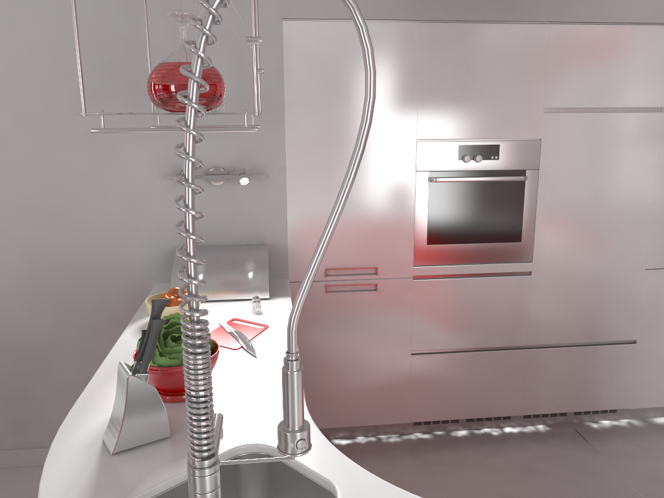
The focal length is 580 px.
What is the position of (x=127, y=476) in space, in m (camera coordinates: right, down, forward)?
(-0.43, 0.48, 1.20)

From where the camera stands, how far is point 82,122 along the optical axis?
2460 millimetres

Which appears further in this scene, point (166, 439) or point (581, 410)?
point (581, 410)

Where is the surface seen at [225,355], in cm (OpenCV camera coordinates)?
(-34, 34, 183)

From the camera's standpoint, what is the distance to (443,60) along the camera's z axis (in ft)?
8.44

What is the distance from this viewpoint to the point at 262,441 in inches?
52.5

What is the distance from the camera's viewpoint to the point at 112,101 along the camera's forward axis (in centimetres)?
246

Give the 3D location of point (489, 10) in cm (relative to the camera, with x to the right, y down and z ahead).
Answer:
(70, -106, 255)

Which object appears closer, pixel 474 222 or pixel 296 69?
pixel 296 69

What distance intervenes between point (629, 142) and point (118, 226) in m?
2.42

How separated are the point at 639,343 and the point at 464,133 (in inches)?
57.7

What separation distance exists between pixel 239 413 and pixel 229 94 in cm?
152

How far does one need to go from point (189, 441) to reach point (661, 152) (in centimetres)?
280

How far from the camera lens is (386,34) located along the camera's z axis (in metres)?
2.52

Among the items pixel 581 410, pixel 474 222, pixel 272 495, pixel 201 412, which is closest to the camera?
pixel 201 412

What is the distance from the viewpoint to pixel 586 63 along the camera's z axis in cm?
265

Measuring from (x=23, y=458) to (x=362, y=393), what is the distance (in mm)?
1652

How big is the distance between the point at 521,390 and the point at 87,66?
257cm

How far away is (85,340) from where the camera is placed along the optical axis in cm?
267

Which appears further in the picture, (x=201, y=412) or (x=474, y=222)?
(x=474, y=222)

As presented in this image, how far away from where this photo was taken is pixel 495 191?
8.97 feet

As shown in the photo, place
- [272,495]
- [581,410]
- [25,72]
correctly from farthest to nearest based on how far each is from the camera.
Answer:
1. [581,410]
2. [25,72]
3. [272,495]

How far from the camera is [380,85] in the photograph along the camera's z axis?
101 inches
